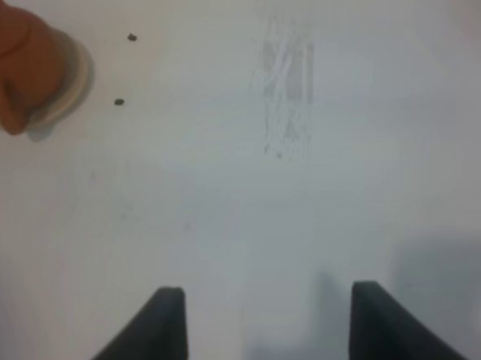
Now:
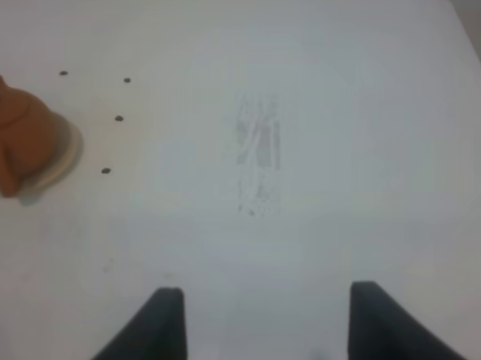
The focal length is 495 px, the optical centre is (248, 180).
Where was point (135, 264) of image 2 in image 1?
[153, 210]
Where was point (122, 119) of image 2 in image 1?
[135, 38]
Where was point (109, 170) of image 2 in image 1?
[122, 101]
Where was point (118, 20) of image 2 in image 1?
out of view
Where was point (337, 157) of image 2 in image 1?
[378, 89]
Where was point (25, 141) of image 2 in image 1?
[28, 71]
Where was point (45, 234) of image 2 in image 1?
[57, 174]
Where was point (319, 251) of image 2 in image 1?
[352, 201]
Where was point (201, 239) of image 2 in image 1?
[224, 185]
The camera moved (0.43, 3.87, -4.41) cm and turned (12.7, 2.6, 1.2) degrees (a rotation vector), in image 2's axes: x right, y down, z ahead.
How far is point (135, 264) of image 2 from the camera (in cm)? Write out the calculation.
Same point in image 1: (153, 210)
Lens distortion: small
With the camera's turn undone = (153, 210) rotated by (-12.7, -2.6, -1.2) degrees = (127, 327)
Shift in y = 327 - 264 = 63 px
Pixels from centre = 327 - 180 = 147 px
Depth = (focal length × move down - pixels from centre × move ahead) / shift = (495 × 3.87 - 147 × (-4.41)) / 63 = (1915.65 - (-648.27)) / 63 = 2563.92 / 63 = 40.7 cm
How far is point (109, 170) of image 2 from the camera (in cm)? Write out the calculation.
Same point in image 1: (122, 101)
Lens distortion: small
With the camera's turn undone = (122, 101) rotated by (-12.7, -2.6, -1.2) degrees = (99, 214)
Shift in y = 214 - 170 = 44 px
Pixels from centre = 214 - 180 = 34 px
Depth = (focal length × move down - pixels from centre × move ahead) / shift = (495 × 3.87 - 34 × (-4.41)) / 44 = (1915.65 - (-149.94)) / 44 = 2065.59 / 44 = 46.9 cm
